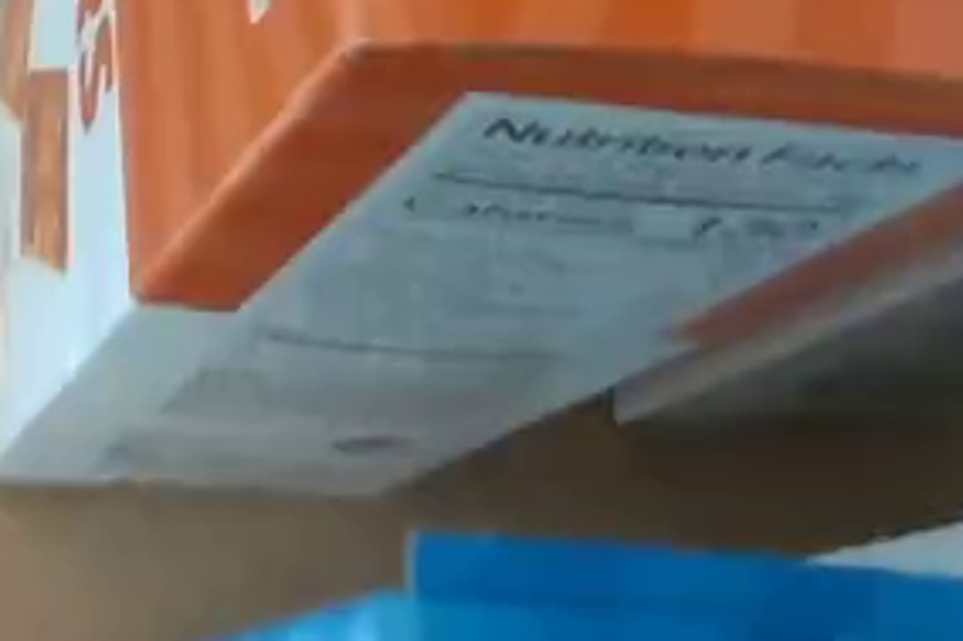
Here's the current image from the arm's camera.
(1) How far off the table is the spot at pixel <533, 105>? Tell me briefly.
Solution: Its height is 7.9 inches.
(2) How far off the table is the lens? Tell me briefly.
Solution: The camera is at 13.5 inches.
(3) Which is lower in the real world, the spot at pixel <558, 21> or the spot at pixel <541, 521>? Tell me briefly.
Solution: It's the spot at pixel <541, 521>.
